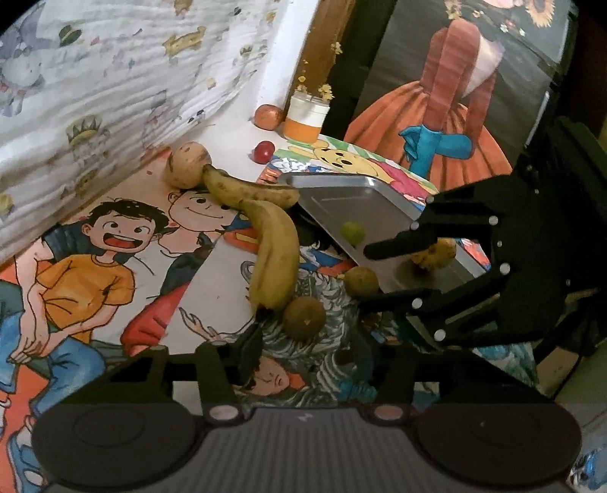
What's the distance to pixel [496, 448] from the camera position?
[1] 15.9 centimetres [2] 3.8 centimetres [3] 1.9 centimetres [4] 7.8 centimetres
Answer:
2
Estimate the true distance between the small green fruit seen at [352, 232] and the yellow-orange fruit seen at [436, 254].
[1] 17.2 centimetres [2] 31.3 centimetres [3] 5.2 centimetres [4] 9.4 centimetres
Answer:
4
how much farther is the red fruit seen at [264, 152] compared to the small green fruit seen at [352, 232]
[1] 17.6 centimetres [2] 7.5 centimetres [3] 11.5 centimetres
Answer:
3
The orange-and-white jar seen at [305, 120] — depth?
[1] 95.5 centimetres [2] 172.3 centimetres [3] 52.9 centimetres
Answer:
3
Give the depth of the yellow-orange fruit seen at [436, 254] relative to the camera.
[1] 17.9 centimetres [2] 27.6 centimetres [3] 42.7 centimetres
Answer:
2
